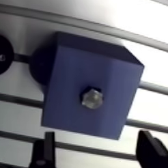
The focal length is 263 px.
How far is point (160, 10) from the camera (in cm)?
24.6
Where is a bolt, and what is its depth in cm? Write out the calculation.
Pixel: (91, 98)
Edge pixels: (82, 99), (102, 99)
Size in the image = 102 - 82 = 20 px
Physical size ~ 1.7 cm
Distance = focal length * physical size / size in the image = 263 * 1.7 / 20 = 22.4 cm
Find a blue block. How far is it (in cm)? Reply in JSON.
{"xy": [104, 67], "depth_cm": 20.8}
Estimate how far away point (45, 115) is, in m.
0.229
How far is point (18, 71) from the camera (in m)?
0.285
